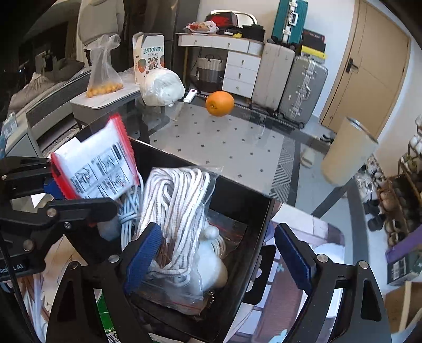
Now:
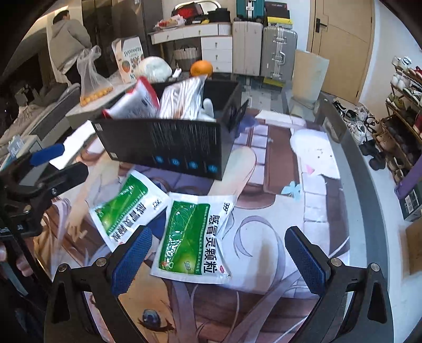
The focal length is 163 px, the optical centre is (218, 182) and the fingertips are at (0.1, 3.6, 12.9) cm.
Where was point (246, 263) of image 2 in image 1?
out of view
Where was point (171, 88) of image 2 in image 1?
[161, 177]
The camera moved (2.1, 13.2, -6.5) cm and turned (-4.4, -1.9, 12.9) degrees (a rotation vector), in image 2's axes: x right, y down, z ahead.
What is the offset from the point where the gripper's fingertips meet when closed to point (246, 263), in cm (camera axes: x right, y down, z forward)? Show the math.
In image 1: out of view, so can't triangulate
Depth by eye ≈ 12.6 cm
Right of the camera ≈ 2.3 cm
Down from the camera ≈ 6.9 cm
Offset = (right, down, depth) - fingertips = (2.3, 6.9, 12.6) - (0.1, 3.6, 12.9) = (2.2, 3.3, -0.3) cm
If I closed now, would that point be between the fingertips? no
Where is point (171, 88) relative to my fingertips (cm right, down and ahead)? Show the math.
In image 1: (161, 177)
Lens distortion: too large to triangulate
Depth by eye ≈ 19.5 cm
Right of the camera ≈ -6.7 cm
Down from the camera ≈ -13.4 cm
Offset = (right, down, depth) - fingertips = (-6.7, -13.4, 19.5) - (0.1, 3.6, 12.9) = (-6.8, -17.0, 6.6) cm
If I closed now, would that point be between the fingertips? no
